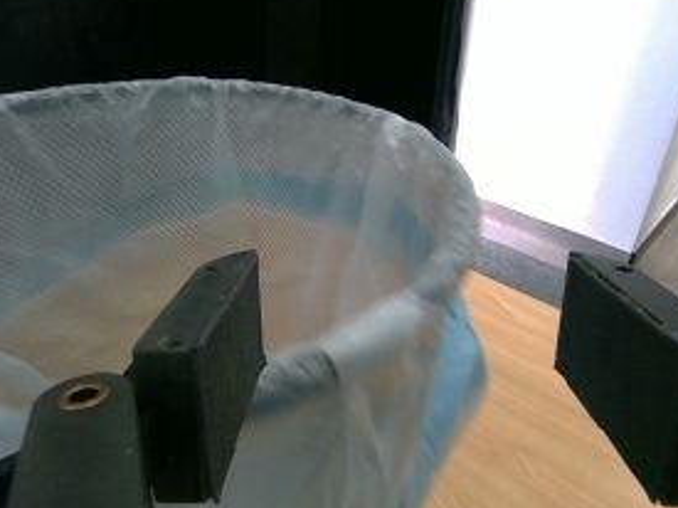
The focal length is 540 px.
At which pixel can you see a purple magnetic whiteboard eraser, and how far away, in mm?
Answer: I'd need a view that shows the purple magnetic whiteboard eraser, and this one doesn't.
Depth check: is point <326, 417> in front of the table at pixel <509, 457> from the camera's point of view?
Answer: yes
